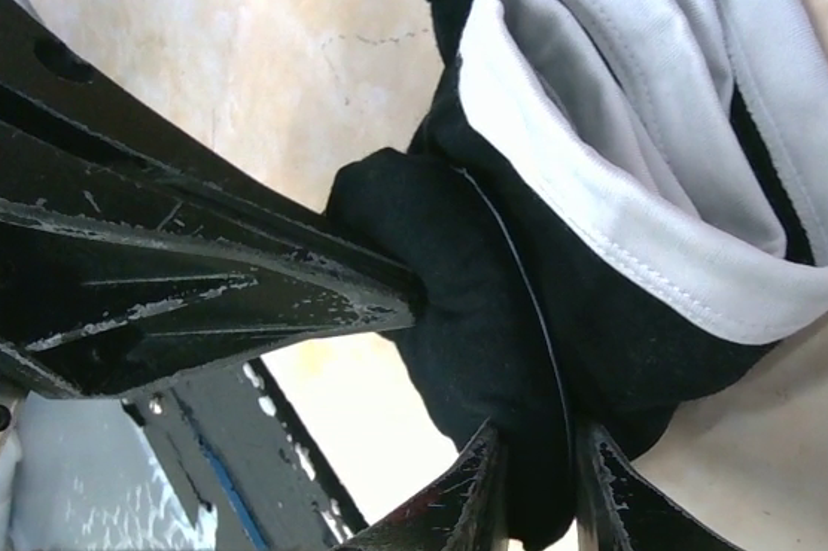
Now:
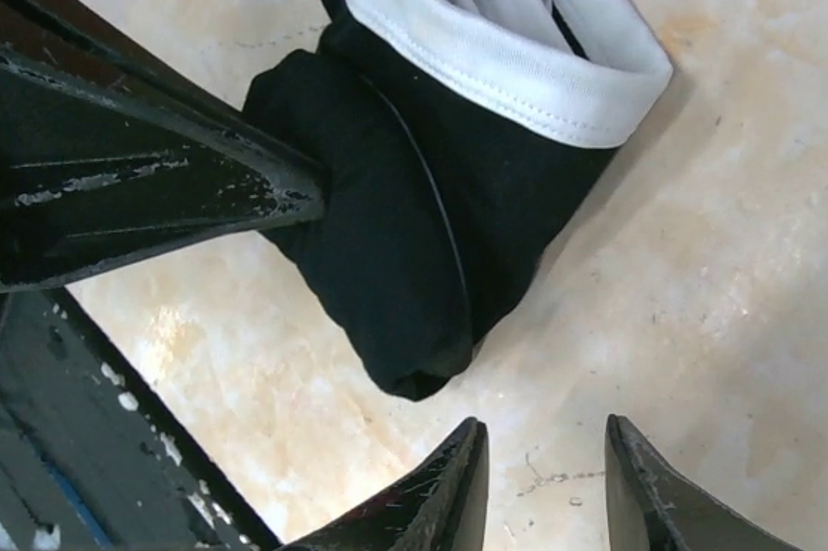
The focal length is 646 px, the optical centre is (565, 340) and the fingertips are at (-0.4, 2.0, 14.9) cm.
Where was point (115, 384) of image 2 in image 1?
[255, 386]
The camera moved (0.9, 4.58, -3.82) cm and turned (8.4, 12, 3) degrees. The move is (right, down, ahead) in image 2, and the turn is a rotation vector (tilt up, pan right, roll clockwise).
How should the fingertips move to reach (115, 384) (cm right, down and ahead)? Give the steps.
In image 1: (255, 386)
Lens distortion: small
With the camera's turn undone = (255, 386) rotated by (-8.4, -12, -3) degrees = (62, 520)
Disparity in y = 520 − 384 = 136 px
Pixels from centre = 520 − 340 = 180 px
Depth = (focal length × move down − pixels from centre × move ahead) / disparity = (646 × 4.58 − 180 × (-3.82)) / 136 = (2958.68 − (-687.6)) / 136 = 3646.28 / 136 = 26.8 cm
Right of the camera ≈ -18.9 cm
Down from the camera ≈ 1.9 cm
From the fingertips = (right, down, depth) − fingertips = (-18.9, 1.9, 26.8) − (-0.4, 2.0, 14.9) = (-18.5, -0.1, 11.9) cm
Would the fingertips close on that exact spot? no
